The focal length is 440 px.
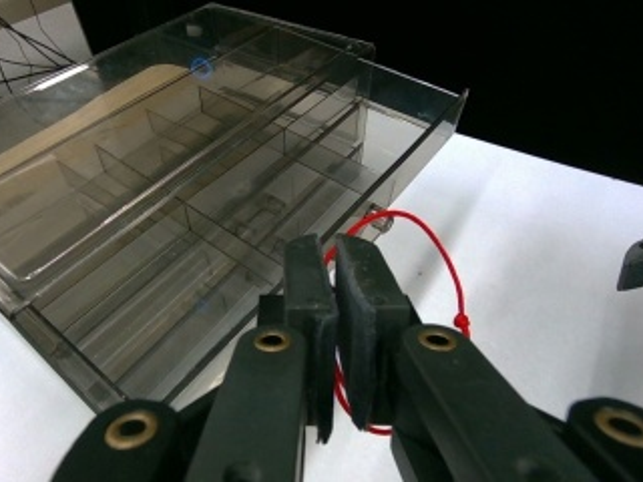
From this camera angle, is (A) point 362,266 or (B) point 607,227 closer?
(A) point 362,266

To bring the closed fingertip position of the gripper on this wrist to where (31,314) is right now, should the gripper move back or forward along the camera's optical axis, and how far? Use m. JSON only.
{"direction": "forward", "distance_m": 0.024}

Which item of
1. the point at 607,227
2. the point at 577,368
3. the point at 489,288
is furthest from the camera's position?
the point at 607,227

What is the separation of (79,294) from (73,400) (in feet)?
0.31

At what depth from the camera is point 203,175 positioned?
0.637 feet

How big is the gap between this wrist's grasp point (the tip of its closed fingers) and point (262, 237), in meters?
0.14

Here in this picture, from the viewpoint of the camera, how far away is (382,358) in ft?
0.26

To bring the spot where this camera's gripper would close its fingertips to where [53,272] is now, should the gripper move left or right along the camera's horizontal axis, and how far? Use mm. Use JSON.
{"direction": "left", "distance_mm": 96}

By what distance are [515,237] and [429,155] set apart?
11.3 cm

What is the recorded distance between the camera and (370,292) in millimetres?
81

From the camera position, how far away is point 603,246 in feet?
1.01

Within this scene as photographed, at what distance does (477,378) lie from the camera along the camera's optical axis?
0.06m

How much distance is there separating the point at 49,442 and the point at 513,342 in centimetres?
25.3

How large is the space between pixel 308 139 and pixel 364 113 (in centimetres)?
5.8

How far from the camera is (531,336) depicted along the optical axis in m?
0.26

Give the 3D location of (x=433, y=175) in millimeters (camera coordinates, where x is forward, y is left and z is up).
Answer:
(352, -88, 52)

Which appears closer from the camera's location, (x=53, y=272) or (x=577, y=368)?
(x=53, y=272)

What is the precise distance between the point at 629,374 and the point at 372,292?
23.7 cm

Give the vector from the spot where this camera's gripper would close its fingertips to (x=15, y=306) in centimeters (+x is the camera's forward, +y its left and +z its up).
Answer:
(2.1, 10.2, -1.4)

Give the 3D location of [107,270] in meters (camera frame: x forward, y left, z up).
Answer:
(0.168, 0.085, -0.012)

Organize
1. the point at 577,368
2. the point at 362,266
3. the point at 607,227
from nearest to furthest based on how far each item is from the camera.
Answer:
1. the point at 362,266
2. the point at 577,368
3. the point at 607,227

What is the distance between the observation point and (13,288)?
0.14m

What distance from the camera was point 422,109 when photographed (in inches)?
10.35

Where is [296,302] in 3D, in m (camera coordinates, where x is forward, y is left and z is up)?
(0.079, 0.005, -0.011)

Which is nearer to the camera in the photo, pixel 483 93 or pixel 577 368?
pixel 577 368

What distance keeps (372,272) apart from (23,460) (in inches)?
8.48

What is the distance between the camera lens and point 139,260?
0.18 m
